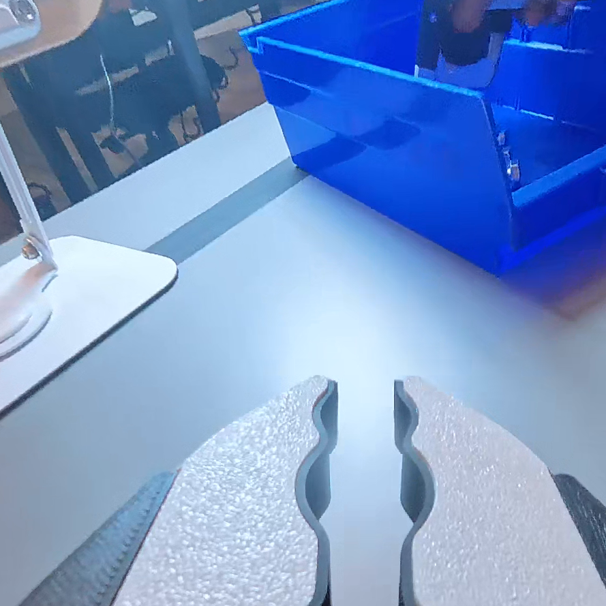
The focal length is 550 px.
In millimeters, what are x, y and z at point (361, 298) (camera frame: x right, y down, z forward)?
(38, 1, 341)

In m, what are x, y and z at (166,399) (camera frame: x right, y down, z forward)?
(-0.073, 0.056, 0.307)

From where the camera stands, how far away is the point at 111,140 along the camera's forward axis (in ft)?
7.379

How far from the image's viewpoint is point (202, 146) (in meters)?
0.631

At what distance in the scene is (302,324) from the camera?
1.089 ft

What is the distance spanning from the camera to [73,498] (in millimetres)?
261

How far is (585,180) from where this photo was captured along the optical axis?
11.75 inches

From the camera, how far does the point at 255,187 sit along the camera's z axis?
20.21 inches

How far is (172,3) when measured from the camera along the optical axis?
691 millimetres

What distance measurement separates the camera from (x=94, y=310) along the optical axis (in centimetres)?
39.7

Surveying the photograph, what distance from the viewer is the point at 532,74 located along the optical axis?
1.606 ft
